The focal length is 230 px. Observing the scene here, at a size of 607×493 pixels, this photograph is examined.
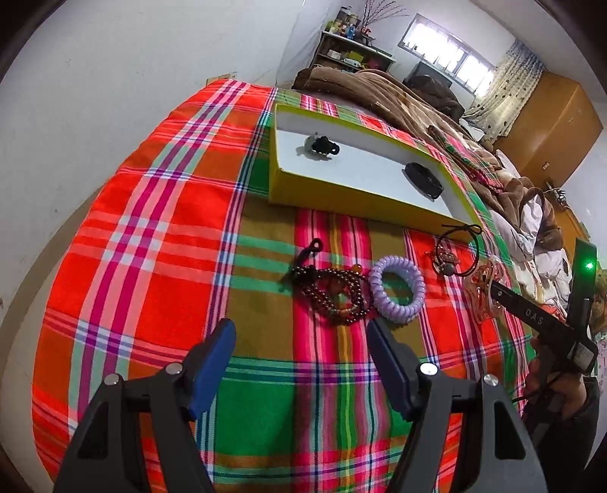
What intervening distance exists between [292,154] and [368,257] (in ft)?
0.44

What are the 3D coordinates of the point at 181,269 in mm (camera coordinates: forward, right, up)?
(134, -75, -6)

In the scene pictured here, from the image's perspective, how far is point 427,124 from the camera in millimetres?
769

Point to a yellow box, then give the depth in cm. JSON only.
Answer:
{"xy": [341, 200], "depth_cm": 18.5}

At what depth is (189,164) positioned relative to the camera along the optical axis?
0.18 meters

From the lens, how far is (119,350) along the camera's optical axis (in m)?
0.09

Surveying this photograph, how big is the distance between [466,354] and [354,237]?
156 millimetres

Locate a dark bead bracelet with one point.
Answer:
(334,296)

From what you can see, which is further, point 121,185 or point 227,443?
point 121,185

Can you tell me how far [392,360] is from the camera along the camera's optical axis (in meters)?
0.08

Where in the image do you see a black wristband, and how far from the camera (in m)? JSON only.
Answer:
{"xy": [423, 179], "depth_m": 0.273}

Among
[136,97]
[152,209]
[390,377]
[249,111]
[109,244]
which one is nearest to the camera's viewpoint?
[390,377]

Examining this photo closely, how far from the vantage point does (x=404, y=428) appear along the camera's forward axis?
116 mm

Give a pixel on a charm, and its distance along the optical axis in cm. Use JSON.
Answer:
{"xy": [448, 269], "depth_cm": 20.2}

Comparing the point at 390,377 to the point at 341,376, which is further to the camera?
the point at 341,376

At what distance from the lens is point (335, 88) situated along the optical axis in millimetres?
430

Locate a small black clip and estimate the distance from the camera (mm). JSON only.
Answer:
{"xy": [323, 146], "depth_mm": 232}

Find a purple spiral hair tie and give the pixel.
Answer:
[397,288]

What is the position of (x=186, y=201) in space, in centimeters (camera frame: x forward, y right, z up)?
(16.0, -8.7, 4.6)

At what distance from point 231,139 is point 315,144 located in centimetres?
9.2

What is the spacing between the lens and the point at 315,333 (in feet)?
0.46

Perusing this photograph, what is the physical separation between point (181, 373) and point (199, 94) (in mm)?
369

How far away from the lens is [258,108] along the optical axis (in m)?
0.27
